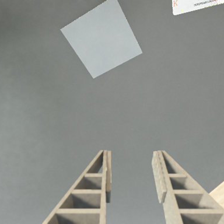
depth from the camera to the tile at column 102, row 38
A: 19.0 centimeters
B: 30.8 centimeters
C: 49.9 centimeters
B: 30.8 centimeters
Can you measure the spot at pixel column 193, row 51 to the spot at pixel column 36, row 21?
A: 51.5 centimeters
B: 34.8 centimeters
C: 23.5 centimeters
C: 23.5 centimeters
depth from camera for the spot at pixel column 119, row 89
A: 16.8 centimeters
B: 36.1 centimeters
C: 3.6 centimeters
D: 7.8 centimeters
B: 36.1 centimeters
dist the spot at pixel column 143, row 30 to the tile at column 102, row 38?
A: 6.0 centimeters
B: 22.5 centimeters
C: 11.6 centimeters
A: 6.0 centimeters
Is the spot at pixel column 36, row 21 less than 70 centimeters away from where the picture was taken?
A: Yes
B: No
A: Yes
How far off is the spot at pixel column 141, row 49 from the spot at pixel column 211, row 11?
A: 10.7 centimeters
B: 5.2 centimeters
A: 10.7 centimeters
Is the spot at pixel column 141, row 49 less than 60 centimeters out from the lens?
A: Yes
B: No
A: Yes
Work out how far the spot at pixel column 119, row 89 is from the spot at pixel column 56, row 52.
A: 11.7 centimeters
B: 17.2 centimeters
A: 11.7 centimeters
